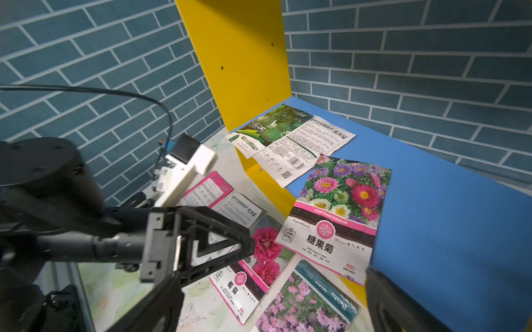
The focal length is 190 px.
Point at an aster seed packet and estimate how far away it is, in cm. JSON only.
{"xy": [331, 224], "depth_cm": 25.6}
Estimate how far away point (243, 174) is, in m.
0.566
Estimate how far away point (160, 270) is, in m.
0.162
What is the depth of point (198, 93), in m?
0.721
